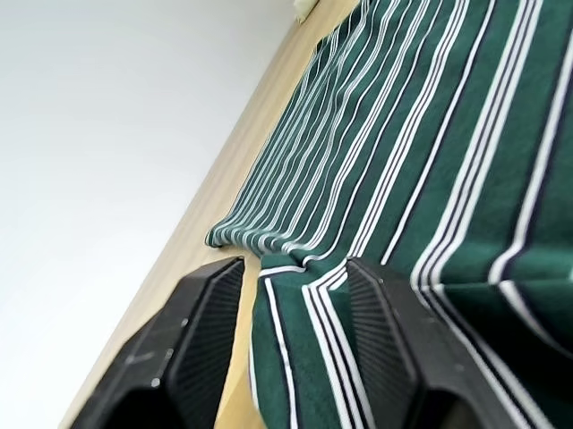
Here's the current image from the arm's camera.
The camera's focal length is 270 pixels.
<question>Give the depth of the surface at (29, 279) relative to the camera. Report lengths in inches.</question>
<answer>18</answer>
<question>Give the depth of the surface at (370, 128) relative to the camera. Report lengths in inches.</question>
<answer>8</answer>
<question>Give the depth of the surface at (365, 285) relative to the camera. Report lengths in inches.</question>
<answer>3</answer>
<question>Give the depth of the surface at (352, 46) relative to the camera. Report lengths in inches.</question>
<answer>12</answer>
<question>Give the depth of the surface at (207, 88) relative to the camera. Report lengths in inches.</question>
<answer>25</answer>
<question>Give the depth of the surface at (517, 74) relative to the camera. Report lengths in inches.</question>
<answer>5</answer>
